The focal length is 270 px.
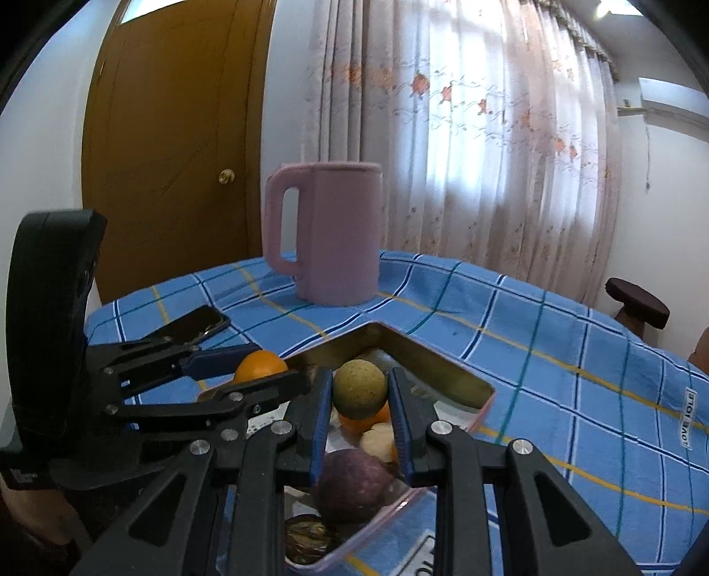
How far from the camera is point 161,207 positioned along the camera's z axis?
0.761 metres

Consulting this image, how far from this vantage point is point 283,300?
41.7 centimetres

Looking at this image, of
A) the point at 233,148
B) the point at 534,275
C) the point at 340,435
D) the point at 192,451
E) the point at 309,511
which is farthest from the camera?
the point at 534,275

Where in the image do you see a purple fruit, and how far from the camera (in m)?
(355, 485), 0.123 m

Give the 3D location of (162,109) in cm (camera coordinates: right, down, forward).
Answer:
(-70.3, -70.6, 59.3)

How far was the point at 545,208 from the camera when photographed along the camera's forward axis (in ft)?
3.912

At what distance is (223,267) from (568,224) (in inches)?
75.18

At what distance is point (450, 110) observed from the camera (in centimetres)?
88.4

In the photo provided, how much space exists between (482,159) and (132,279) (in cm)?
156.5

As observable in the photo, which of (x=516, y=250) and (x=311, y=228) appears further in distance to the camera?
(x=516, y=250)

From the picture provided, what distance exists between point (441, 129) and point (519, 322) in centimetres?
95.6

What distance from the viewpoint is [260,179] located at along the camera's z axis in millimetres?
916

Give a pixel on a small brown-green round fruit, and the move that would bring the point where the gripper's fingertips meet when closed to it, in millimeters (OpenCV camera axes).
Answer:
(360,389), offset (0, -3, -23)

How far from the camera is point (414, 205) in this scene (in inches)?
39.63

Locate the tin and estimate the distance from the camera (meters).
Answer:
(439, 377), 0.242 meters

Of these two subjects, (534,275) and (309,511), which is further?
(534,275)

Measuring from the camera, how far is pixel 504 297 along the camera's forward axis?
357mm

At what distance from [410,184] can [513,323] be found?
0.809 m

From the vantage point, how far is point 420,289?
0.435 metres

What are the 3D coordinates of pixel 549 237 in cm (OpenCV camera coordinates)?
(115.6, -40.9, 130.4)
